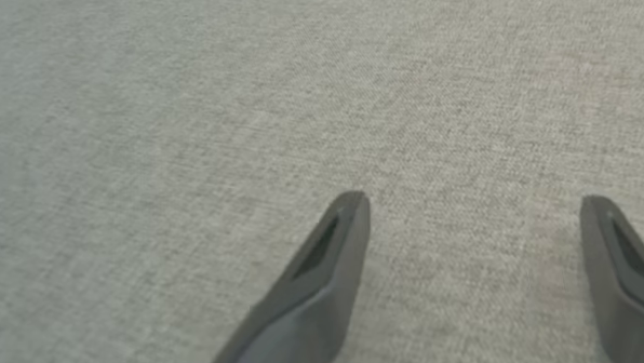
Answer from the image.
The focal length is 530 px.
The estimated depth of the point at column 155, row 278 from the camera is 0.129m.
The estimated depth of the point at column 429, row 45 from the camera is 0.169m.
The estimated depth of the point at column 561, row 288 from the camera is 0.095m.
The estimated depth of the point at column 486, row 247 from the camera is 0.107m.
The estimated depth of the point at column 337, row 183 from the camera is 0.133m.
The estimated depth of the point at column 132, row 255 from the camera is 0.137m.
Measured from the camera, the point at column 148, row 111 is 0.182m away.
The actual distance between the point at column 155, row 278 and the point at column 429, row 45 is close to 0.104m.
